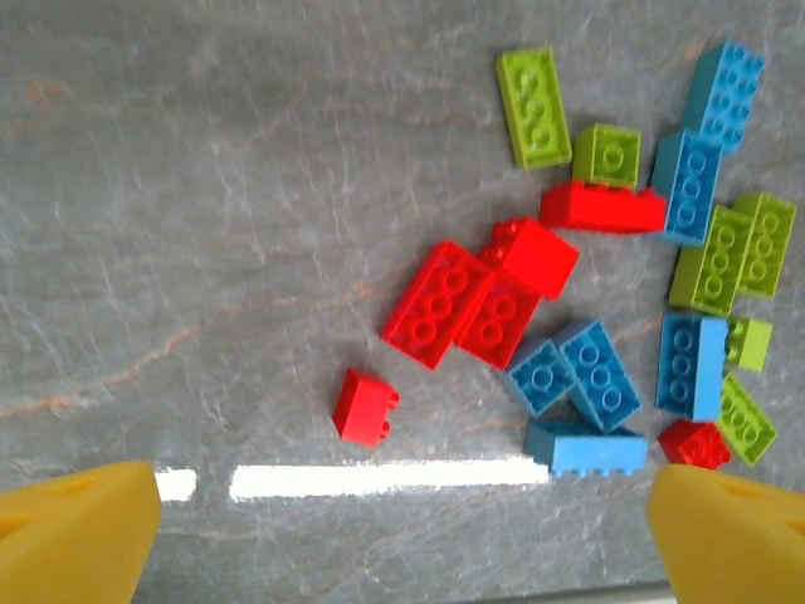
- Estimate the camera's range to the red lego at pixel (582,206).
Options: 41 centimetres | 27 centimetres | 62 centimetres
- 27 centimetres
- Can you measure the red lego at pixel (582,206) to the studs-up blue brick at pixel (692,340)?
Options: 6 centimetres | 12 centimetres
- 12 centimetres
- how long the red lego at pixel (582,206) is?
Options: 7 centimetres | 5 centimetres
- 7 centimetres
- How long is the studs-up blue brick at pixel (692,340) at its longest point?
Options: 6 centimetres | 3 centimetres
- 6 centimetres
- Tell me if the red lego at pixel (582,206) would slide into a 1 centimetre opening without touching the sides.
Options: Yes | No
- No
